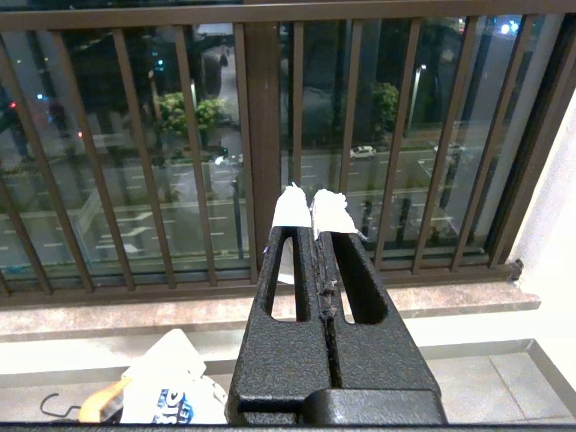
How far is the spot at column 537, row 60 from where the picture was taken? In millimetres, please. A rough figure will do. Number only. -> 954
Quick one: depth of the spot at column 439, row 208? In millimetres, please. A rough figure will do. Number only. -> 1161
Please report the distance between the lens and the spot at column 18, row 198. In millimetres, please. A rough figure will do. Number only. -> 1015
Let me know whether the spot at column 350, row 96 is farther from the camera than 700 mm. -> yep
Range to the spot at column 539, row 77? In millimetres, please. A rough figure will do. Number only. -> 978
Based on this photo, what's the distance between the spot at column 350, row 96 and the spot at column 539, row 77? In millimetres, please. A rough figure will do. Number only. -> 489
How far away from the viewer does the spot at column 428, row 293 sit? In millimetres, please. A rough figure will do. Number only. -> 1231
